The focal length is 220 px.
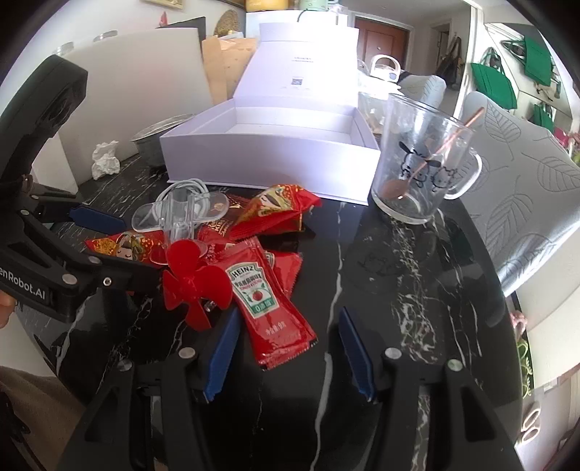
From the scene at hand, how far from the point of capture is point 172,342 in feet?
0.37

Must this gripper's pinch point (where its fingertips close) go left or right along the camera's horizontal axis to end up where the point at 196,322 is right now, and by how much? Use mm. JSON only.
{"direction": "left", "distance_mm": 53}

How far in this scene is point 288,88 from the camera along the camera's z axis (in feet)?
1.05

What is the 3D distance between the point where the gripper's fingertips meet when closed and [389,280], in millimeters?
77

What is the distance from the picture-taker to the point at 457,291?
0.14 m

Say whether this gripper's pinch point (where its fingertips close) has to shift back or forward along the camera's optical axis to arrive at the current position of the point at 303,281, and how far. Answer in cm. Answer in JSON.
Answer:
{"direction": "forward", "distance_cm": 1.9}

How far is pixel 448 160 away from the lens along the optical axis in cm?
13.0

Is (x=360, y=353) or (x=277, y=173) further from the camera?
(x=277, y=173)

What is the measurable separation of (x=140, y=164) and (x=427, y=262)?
39.0 cm

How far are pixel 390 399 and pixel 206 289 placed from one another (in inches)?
3.73

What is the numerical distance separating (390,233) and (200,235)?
0.514 ft

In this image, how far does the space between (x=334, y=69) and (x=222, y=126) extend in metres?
0.25

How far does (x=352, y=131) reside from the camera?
1.059 ft

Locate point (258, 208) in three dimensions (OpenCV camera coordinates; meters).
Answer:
(-0.020, -0.028, 0.143)

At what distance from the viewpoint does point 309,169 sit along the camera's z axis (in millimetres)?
193

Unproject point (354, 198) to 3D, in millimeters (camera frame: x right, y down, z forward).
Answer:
(64, -51, 207)

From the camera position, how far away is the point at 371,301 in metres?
0.14

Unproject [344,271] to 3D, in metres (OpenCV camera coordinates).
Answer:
(0.040, 0.015, 0.154)

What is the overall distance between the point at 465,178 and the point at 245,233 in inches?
9.22

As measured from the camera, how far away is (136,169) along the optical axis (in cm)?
26.0

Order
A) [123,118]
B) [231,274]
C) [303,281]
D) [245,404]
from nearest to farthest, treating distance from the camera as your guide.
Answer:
[245,404] < [231,274] < [303,281] < [123,118]

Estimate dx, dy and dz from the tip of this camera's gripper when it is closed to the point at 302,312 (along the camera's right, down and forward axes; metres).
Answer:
(0.008, 0.001, 0.003)

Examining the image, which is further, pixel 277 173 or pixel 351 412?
pixel 277 173

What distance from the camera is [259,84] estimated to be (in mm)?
327

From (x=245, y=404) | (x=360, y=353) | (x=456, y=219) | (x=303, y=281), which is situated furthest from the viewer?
(x=456, y=219)

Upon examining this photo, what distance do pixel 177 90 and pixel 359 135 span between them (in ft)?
1.14

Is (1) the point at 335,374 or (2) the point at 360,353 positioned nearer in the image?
(2) the point at 360,353
